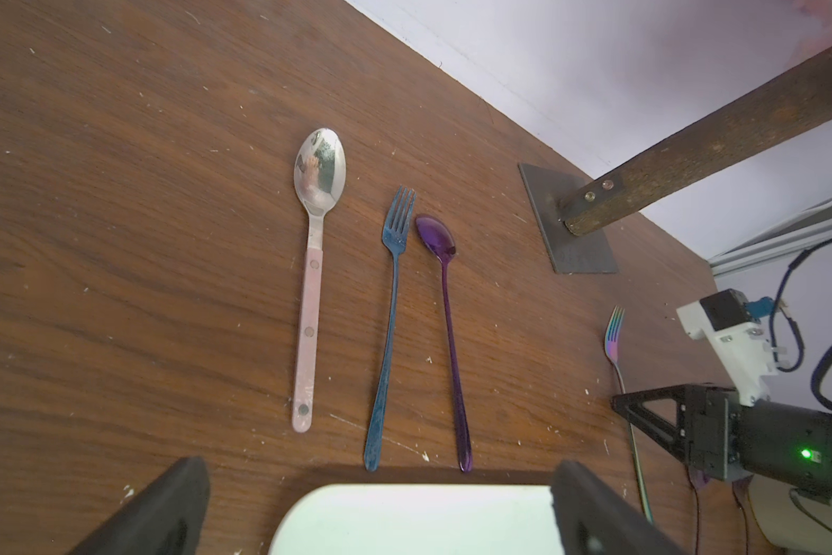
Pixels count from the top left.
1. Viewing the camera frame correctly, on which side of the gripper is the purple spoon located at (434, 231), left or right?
right
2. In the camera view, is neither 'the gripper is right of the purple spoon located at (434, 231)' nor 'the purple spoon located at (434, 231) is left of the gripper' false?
no
